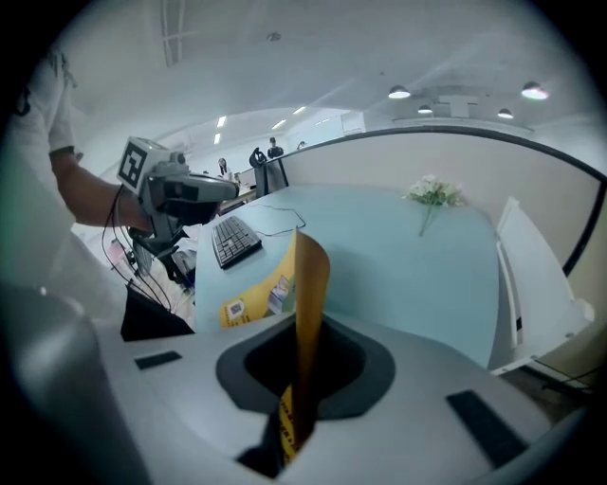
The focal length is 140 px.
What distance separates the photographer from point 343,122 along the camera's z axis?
174.40 inches

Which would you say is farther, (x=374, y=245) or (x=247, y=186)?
(x=247, y=186)

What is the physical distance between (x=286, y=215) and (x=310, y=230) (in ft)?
0.63

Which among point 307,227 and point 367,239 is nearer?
point 367,239

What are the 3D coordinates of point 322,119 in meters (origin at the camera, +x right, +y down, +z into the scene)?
(0.530, -4.665, 4.571)

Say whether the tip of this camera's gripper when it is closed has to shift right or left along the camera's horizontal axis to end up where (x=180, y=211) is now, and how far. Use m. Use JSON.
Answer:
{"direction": "left", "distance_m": 0.200}

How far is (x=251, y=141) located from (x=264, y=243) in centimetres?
621.4

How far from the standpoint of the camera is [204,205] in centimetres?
19.9

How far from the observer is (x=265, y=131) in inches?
183.13

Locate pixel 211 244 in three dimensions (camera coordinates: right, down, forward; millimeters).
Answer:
(-404, 22, 519)

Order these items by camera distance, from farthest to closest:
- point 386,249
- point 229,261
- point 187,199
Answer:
point 229,261 > point 386,249 > point 187,199

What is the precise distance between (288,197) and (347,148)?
0.42m

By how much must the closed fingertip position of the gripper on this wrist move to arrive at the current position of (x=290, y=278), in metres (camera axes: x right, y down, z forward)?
(-0.030, 0.024, 0.172)

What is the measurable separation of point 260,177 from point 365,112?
5191 mm

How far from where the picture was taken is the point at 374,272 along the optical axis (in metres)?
0.25

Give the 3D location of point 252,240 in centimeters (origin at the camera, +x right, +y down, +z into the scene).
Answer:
(-17.0, 0.2, 41.3)

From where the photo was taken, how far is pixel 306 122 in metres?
4.69

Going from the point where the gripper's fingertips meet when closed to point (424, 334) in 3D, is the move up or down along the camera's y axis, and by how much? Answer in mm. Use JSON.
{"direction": "down", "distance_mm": 73}

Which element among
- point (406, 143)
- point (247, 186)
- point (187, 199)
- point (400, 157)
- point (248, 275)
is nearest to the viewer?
point (187, 199)

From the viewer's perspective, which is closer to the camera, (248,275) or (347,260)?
(347,260)

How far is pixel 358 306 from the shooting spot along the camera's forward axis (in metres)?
0.20

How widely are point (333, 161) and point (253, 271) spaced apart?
744 mm

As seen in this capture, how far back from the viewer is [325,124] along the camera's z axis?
452.9 centimetres

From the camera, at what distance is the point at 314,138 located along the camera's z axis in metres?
4.88

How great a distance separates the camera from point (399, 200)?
18.36 inches

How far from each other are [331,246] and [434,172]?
1.652 feet

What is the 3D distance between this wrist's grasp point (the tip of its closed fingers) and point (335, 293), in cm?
14.1
